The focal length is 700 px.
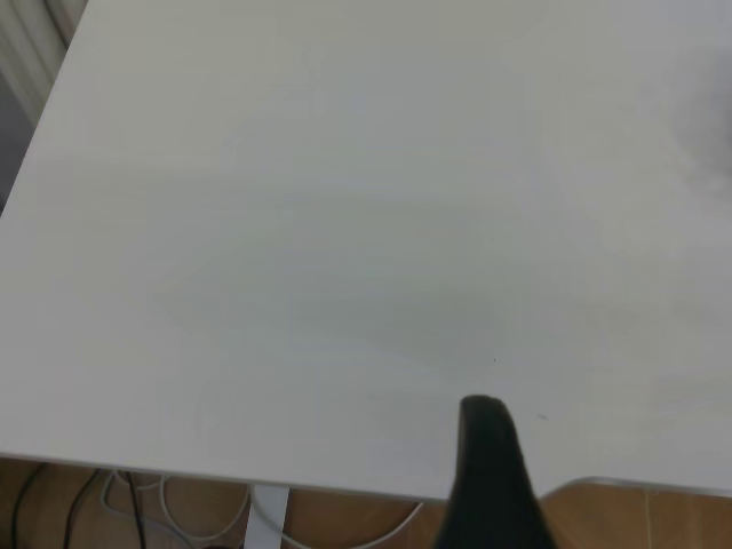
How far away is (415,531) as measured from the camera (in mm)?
86

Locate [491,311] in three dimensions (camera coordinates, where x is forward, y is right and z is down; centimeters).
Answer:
(51.1, 8.6, 2.1)

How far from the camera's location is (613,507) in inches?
44.49

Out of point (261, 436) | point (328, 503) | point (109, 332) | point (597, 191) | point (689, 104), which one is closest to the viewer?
point (261, 436)

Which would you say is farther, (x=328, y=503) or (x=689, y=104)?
(x=328, y=503)

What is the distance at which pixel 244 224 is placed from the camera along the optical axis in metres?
0.545

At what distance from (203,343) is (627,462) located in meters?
0.300

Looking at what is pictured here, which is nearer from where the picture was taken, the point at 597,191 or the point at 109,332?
the point at 109,332

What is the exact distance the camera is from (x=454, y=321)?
50.8 centimetres

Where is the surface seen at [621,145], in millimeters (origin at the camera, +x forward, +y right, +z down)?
(573, 201, -112)

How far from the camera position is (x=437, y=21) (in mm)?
635

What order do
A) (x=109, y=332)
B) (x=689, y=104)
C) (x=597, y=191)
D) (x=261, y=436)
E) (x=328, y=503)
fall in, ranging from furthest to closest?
(x=328, y=503), (x=689, y=104), (x=597, y=191), (x=109, y=332), (x=261, y=436)

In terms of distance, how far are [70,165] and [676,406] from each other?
1.615ft

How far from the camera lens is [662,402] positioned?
481 millimetres

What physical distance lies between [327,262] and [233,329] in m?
0.086

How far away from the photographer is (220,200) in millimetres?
555

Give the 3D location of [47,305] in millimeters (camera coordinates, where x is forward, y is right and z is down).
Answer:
(516, -238, 17)

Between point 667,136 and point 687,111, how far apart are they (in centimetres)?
3.3

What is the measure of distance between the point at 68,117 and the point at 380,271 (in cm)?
29.8

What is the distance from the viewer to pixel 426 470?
0.326 feet

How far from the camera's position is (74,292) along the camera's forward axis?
1.708 ft

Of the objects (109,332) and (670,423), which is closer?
(670,423)

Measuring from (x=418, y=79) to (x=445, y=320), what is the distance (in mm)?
226
